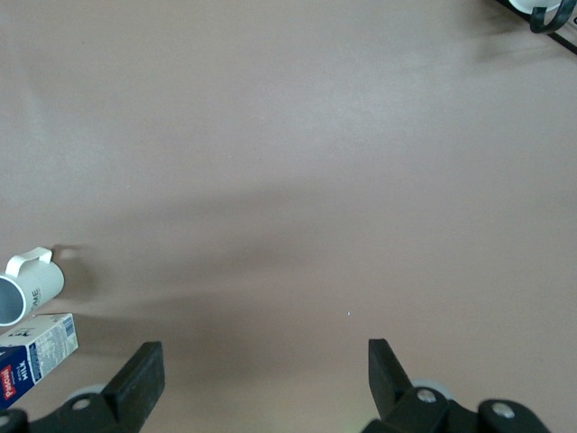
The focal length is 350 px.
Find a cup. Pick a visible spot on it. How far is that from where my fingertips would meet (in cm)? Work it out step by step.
Where the fingertips would meet: at (267, 344), depth ≈ 16.4 cm
Cup: at (32, 280), depth ≈ 54.4 cm
Forward = object depth − fingertip depth = 54.4 − 16.4 = 38.0 cm
Right of the fingertips ≈ -39.5 cm
Down from the fingertips ≈ 3.8 cm
Total distance = √(forward² + right² + down²) = √(38.0² + (-39.5)² + 3.8²) = 54.9 cm
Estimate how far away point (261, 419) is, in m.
0.671
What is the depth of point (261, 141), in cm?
56.2
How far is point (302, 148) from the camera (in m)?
0.562
